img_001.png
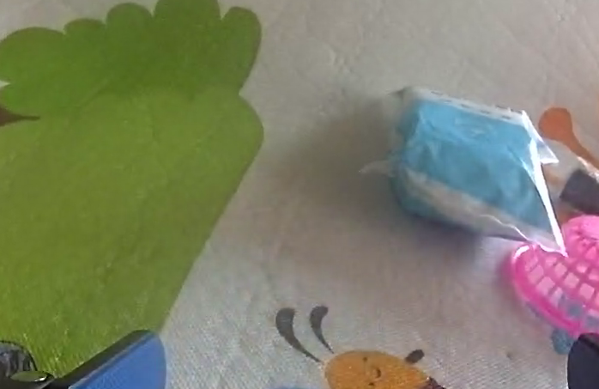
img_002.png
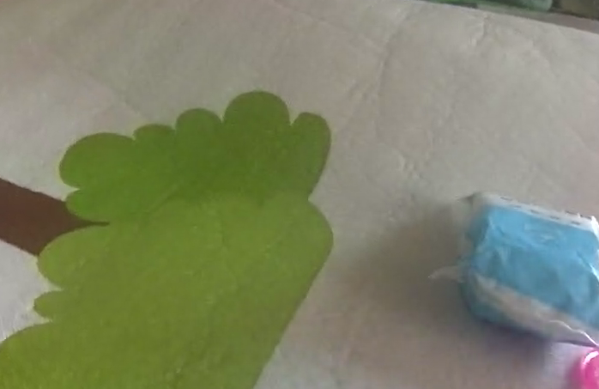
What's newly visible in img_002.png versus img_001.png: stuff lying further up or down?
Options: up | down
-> up
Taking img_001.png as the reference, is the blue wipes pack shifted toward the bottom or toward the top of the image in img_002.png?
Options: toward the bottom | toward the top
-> toward the bottom
